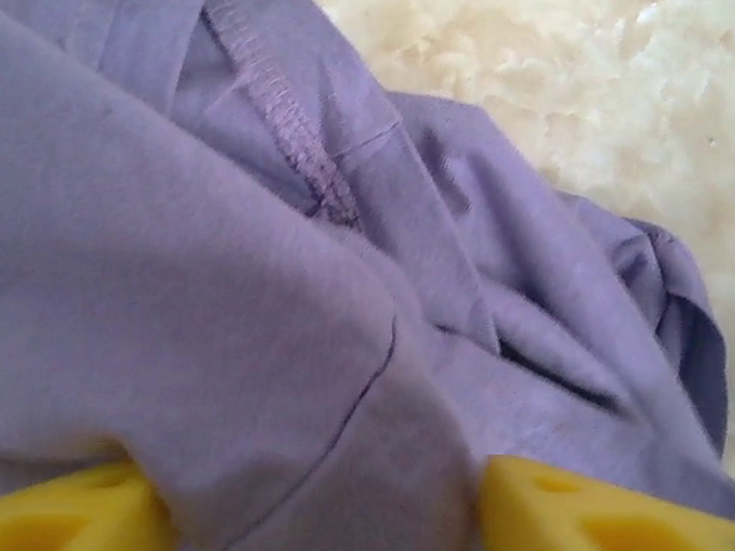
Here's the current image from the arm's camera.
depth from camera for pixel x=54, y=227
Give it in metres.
I'd say 0.077 m.

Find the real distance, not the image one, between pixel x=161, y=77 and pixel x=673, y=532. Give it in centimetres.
It's about 10.9 cm.

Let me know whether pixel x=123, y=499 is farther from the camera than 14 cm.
No.

